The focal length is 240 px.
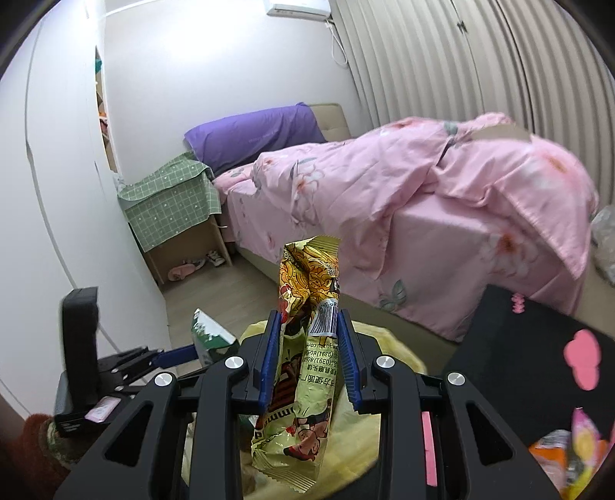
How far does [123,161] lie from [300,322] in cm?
199.2

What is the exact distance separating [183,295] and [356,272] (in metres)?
1.35

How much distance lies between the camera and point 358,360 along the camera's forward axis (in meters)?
0.08

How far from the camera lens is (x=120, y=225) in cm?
100.5

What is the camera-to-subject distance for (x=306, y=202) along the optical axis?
49.5 centimetres

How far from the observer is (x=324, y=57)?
189.6 centimetres

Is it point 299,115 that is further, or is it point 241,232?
point 299,115

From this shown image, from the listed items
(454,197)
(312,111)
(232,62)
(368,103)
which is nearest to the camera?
(454,197)

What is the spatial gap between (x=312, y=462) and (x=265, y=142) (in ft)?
6.46

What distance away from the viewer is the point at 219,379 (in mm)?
67

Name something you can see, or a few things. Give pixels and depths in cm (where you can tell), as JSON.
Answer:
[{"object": "black mat", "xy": [511, 346]}, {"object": "bag", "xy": [357, 434], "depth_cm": 15.5}, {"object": "orange packet", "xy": [554, 453]}, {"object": "snack wrapper", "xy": [303, 362], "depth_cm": 10.3}]

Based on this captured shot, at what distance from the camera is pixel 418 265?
428 mm

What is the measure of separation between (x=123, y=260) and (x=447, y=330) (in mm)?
1250

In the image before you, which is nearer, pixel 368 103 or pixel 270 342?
pixel 270 342

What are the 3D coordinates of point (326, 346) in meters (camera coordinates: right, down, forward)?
(0.009, 0.041, 0.107)

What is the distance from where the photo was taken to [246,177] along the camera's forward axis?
135.3 centimetres

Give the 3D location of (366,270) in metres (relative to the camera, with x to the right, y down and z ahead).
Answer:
(0.125, 0.024, 0.497)

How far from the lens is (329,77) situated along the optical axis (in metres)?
2.02
